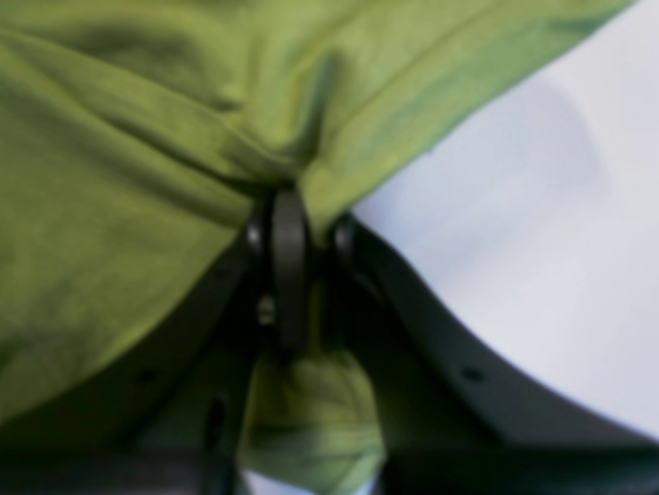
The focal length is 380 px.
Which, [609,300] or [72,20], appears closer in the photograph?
[72,20]

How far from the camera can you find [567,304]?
13.8cm

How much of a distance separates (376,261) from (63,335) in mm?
101

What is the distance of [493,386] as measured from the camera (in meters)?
0.06

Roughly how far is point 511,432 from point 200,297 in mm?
58

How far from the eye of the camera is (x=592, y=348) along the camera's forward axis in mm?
141

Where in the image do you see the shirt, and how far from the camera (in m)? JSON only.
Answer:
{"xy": [44, 207], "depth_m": 0.110}

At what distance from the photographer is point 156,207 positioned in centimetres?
11.6

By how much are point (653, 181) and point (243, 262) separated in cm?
14.6

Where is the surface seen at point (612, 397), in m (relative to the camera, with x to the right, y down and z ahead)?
(0.105, 0.056, 0.143)

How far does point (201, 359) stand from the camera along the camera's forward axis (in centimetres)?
6.1

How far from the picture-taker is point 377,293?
7.8 cm

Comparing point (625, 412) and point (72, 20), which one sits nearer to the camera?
point (72, 20)

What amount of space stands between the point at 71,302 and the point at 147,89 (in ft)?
0.23

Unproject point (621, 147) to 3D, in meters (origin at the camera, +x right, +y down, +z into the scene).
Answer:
(0.101, -0.035, 0.135)

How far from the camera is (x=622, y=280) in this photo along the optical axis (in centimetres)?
14.0

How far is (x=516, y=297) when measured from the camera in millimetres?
136
